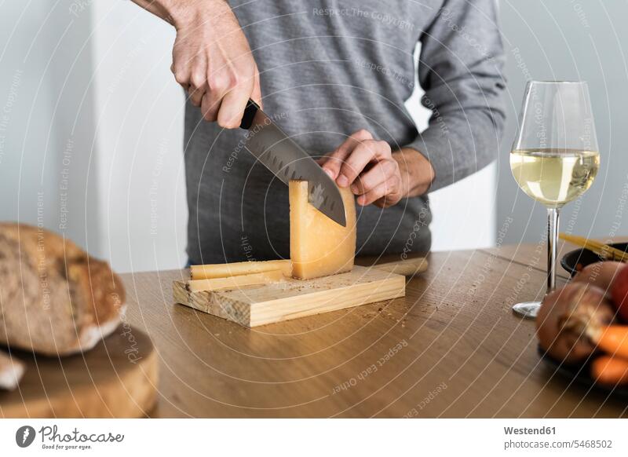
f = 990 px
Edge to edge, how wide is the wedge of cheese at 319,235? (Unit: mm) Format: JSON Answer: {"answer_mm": 74}
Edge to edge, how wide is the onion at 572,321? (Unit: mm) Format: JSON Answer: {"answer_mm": 65}
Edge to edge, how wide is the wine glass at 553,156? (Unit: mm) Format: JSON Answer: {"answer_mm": 84}
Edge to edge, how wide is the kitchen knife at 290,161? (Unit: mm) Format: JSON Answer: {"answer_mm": 42}
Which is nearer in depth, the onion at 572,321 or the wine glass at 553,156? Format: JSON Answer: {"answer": "onion"}
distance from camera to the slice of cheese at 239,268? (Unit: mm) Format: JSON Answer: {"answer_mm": 1056}
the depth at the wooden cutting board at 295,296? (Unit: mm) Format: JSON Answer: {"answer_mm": 988}
